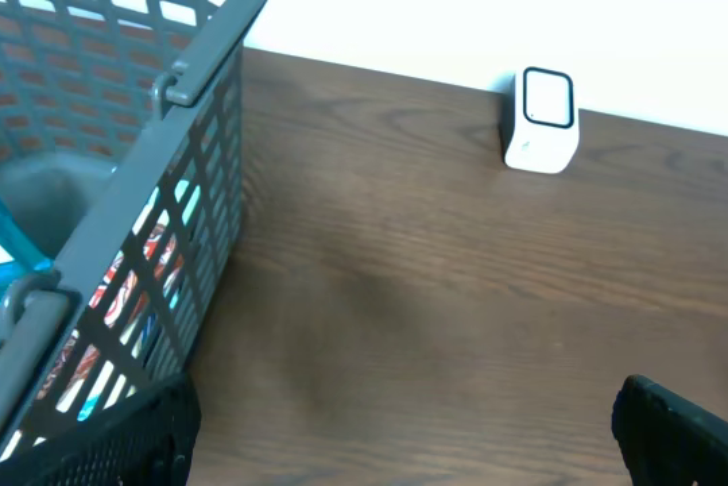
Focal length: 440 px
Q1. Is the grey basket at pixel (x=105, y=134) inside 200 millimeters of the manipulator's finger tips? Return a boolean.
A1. False

